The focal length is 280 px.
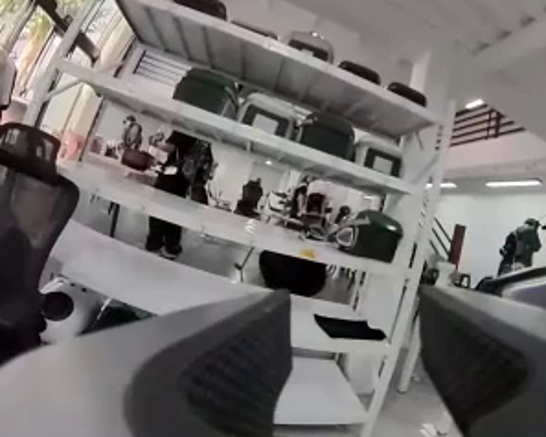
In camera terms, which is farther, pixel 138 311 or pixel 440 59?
pixel 440 59

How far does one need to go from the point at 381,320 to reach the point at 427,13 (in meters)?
2.353

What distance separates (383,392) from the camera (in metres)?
1.342

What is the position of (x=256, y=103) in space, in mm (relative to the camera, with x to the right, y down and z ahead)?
(-105, -580, 1365)

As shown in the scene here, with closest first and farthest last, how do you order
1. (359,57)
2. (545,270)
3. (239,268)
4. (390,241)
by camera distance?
(545,270), (390,241), (239,268), (359,57)

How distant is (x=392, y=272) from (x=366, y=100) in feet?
3.065

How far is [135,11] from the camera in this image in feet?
3.997

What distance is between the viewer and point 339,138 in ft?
4.546

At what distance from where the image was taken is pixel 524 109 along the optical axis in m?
1.886

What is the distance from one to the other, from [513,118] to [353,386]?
2.898 meters

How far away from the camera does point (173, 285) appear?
147.7 centimetres

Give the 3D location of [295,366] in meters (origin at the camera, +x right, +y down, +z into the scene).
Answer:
(0.102, 0.965, 1.780)

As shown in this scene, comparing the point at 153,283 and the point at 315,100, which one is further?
the point at 315,100

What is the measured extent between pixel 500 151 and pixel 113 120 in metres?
7.434

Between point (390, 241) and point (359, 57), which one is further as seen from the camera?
point (359, 57)

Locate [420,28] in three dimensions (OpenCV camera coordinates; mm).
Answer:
(1128, -1540, 1664)

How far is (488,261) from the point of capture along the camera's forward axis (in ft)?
14.036

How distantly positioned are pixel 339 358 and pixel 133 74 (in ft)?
25.907

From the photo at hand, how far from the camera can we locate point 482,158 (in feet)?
12.455

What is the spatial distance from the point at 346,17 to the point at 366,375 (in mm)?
2648

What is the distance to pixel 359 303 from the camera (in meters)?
1.869

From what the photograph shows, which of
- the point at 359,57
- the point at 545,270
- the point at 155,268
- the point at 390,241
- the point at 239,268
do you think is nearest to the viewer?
the point at 545,270

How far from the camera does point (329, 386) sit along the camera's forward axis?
1.613 meters
